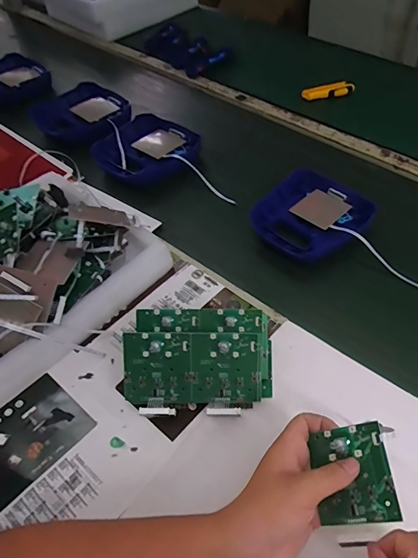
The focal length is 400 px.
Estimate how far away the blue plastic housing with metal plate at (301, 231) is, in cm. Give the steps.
Endpoints: (269, 192), (348, 242)
Real size ≈ 15.5 cm
Size in the image = √((348 - 269)² + (242 - 192)²) = 93 px
Depth = focal length · real size / size in the image = 400 · 15.5 / 93 = 66.7 cm
